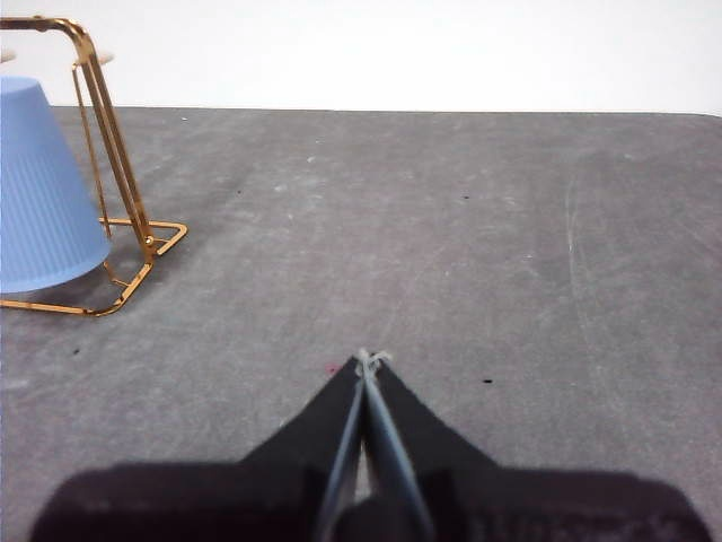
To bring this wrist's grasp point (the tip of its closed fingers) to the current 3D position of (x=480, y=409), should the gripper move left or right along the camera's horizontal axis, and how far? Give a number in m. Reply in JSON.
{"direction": "right", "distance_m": 0.059}

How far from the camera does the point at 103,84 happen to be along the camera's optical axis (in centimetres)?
32.7

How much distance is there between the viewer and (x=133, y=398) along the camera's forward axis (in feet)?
0.921

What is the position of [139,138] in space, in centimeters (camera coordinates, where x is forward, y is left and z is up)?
(64.0, 28.9, 16.4)

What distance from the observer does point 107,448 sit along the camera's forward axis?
9.98 inches

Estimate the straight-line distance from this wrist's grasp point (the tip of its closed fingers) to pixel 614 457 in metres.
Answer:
0.175

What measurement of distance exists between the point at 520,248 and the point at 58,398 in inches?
13.00

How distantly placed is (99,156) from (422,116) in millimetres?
408

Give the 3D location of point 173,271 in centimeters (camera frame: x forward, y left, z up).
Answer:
(38.6, 14.9, -0.2)

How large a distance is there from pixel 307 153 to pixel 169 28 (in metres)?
0.298

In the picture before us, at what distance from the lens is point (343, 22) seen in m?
0.680

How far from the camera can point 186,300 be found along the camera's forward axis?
0.355 metres

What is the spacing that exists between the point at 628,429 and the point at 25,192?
0.342 meters

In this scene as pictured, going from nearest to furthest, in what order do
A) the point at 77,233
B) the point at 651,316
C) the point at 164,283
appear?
the point at 77,233
the point at 651,316
the point at 164,283

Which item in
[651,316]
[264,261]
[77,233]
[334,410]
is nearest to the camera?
[334,410]

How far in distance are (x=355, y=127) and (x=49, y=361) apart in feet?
1.555

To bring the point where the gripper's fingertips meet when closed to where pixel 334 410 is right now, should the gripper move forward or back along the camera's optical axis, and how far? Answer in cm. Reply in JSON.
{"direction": "back", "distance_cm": 3.7}

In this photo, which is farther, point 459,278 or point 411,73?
point 411,73

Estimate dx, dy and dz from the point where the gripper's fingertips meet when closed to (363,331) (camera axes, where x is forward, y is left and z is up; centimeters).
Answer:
(19.2, 0.4, -1.4)

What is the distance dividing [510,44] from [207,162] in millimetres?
423

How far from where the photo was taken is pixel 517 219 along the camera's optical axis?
44.9 centimetres

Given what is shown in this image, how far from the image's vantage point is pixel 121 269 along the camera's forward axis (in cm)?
39.0

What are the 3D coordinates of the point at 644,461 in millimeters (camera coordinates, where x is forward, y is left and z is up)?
(244, -131, -92)

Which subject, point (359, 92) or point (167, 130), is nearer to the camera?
point (167, 130)

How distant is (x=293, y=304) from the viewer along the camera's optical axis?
13.80 inches

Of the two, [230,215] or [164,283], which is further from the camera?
[230,215]

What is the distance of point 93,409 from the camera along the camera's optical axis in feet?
0.901
